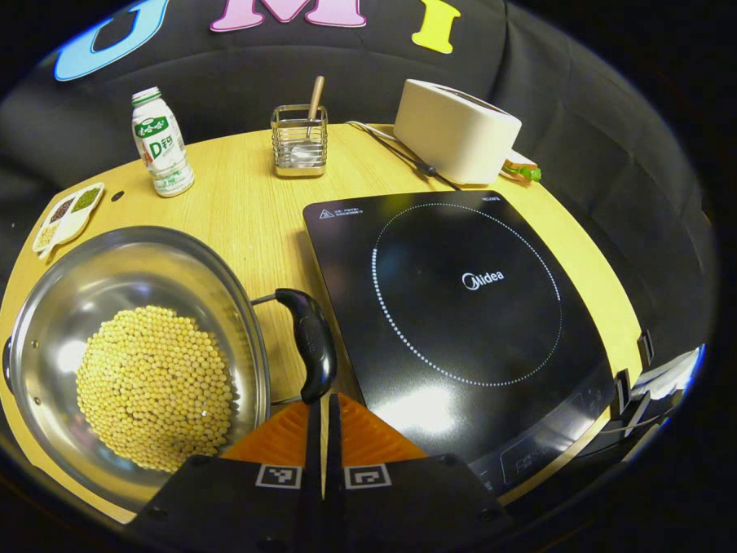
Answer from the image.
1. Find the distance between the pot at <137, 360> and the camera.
14.8 centimetres
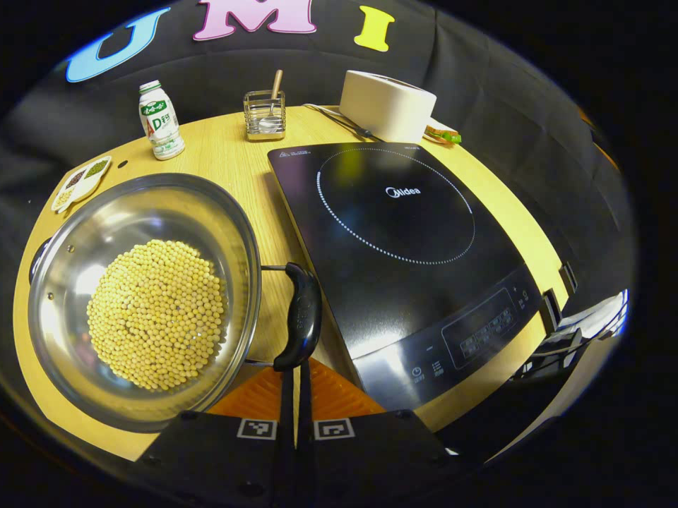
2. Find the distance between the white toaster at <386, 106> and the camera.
34.0 centimetres
